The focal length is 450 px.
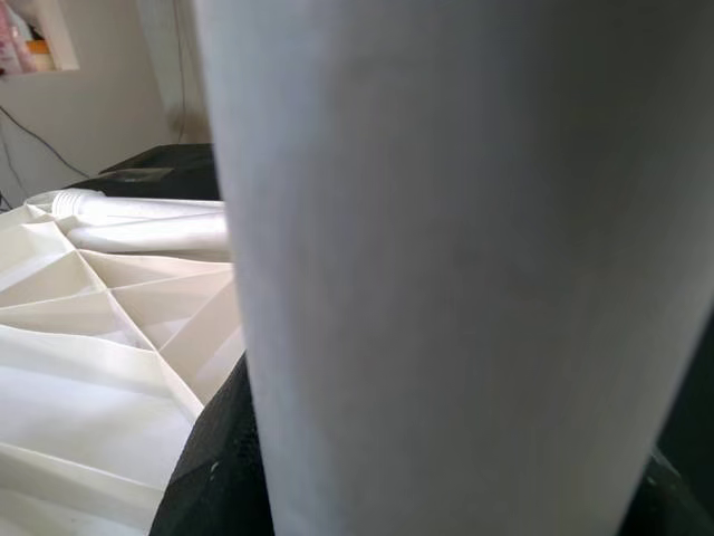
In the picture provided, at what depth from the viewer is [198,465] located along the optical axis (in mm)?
61

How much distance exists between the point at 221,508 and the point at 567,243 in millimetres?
53

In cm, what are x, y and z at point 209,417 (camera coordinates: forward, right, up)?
(6.8, -2.2, -2.4)

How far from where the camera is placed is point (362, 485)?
0.059 meters

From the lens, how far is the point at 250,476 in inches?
2.46

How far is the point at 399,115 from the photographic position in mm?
43

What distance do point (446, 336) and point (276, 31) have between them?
0.036 metres

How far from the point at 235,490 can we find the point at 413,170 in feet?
0.157

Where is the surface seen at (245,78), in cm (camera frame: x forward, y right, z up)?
(4.7, -1.2, 1.9)

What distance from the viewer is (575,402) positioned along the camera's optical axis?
5.3 centimetres

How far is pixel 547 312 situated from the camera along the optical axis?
4.8cm

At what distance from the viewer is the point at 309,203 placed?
0.048 m

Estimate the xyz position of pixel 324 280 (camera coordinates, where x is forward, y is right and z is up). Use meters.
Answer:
(0.051, -0.004, -0.002)

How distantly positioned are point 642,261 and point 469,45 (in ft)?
0.096

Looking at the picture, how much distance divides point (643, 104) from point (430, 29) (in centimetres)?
2.1

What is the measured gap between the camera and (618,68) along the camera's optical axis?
4.0cm

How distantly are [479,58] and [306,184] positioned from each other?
0.067ft

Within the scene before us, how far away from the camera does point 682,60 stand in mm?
41
